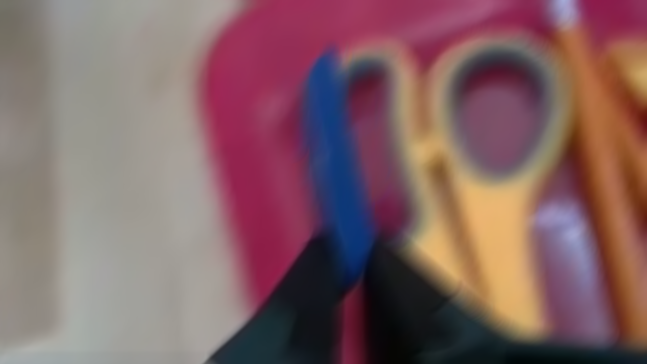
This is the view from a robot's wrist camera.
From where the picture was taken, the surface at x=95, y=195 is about 0.198 m away.
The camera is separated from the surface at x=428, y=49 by 0.179 m.
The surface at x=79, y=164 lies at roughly 0.205 m from the camera.
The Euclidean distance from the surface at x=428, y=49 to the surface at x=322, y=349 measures 0.137 m.
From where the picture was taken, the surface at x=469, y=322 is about 0.070 m away.
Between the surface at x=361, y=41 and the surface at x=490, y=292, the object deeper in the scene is the surface at x=361, y=41.
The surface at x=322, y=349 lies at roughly 0.062 m from the camera.
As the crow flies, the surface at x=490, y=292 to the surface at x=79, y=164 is 0.159 m.
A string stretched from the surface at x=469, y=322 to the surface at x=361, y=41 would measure 0.129 m.
